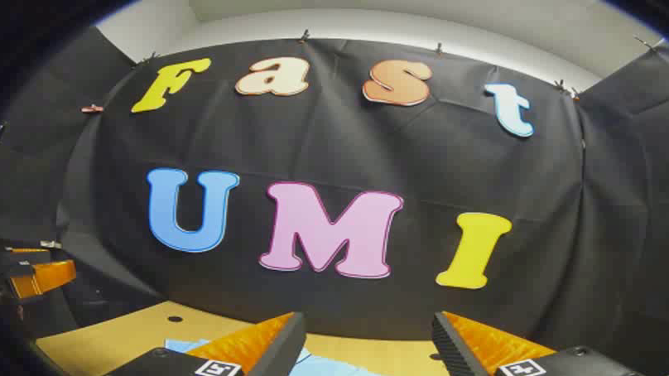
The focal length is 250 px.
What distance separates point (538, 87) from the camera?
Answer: 24.7 inches.
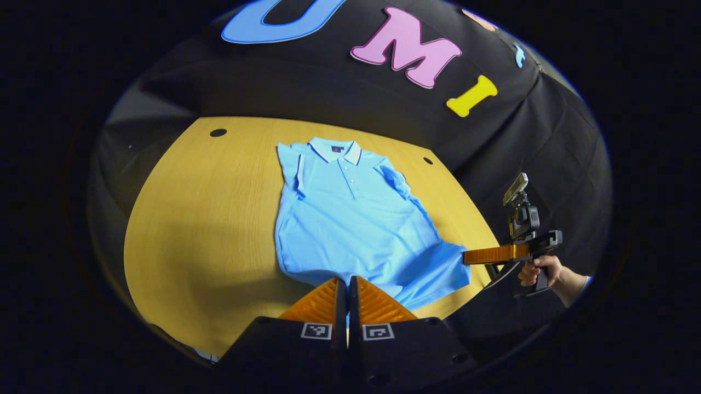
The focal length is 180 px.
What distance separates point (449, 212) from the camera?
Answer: 20.6 inches.
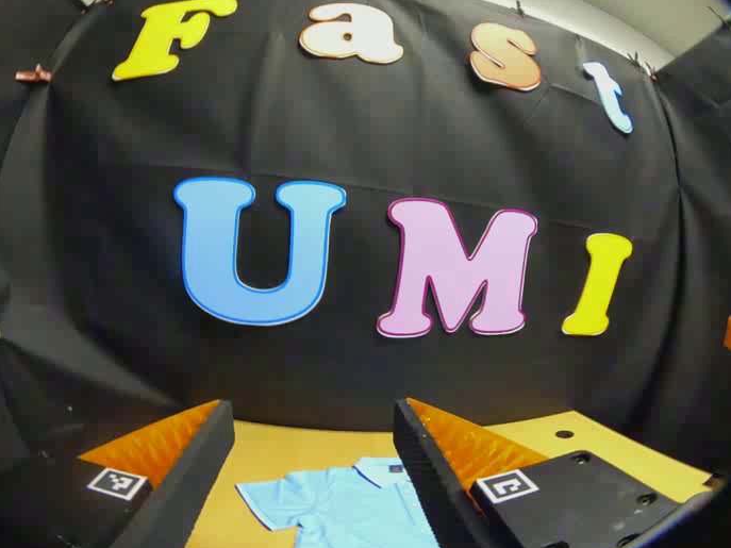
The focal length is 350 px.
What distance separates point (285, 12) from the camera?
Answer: 21.9 inches.
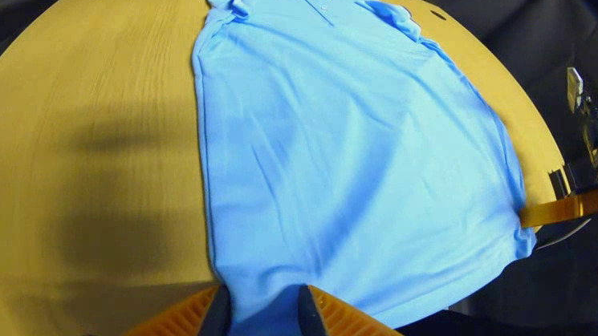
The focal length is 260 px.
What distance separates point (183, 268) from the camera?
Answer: 5.0 inches.
